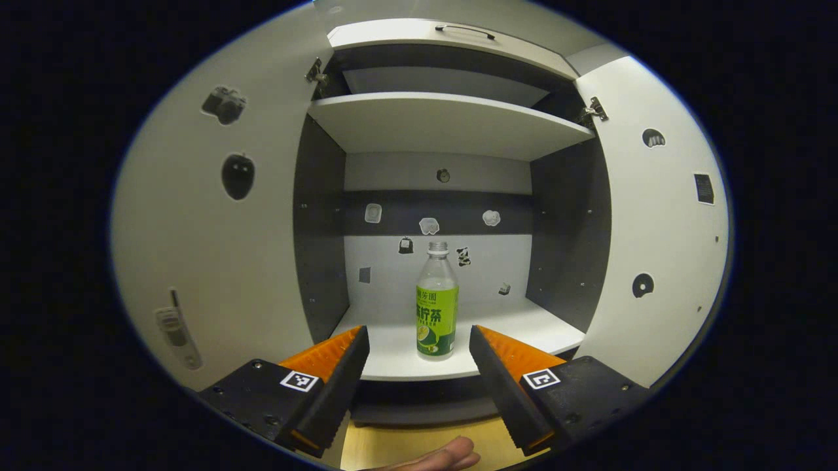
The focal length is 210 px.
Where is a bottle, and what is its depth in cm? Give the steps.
Pixel: (437, 290)
Edge pixels: (416, 301), (457, 301)
Apparent size = 457 - 416 = 41 px
True size ~ 5.6 cm
Distance from the camera = focal length * true size / apparent size = 210 * 5.6 / 41 = 28.7 cm
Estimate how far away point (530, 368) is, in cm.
7.9
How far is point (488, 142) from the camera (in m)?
0.377
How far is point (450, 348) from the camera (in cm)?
28.3
